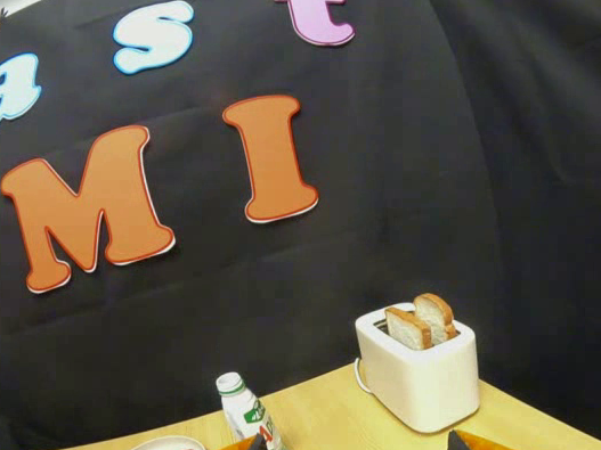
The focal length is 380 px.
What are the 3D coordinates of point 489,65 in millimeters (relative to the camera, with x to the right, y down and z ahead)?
(458, -494, 758)

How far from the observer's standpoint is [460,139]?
0.835 m

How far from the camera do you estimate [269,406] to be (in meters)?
0.590

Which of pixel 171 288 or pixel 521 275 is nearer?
pixel 171 288

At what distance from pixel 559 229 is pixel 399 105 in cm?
49.3

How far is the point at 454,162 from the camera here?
2.709 feet

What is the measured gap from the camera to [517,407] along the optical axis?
0.368 m

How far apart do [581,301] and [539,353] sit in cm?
21.3

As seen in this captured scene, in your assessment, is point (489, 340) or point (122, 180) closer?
point (122, 180)

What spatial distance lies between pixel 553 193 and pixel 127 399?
1.085 metres

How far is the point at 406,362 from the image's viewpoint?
1.255 feet

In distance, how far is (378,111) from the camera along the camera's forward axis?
30.88 inches

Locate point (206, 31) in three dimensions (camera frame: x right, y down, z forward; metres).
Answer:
(-0.223, -0.501, 0.686)

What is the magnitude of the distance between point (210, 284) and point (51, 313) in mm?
372

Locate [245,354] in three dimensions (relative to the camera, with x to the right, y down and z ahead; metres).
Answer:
(-0.121, 0.301, 0.700)

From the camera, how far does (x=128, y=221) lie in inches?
25.37

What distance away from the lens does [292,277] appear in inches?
28.61

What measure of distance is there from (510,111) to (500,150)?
12.2 centimetres

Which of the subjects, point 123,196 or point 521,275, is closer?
point 123,196

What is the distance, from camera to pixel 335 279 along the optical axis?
29.50 inches

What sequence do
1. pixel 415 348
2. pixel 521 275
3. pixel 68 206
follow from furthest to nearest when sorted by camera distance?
pixel 521 275
pixel 68 206
pixel 415 348

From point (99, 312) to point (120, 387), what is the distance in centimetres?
19.6

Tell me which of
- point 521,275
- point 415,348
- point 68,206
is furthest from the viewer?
point 521,275
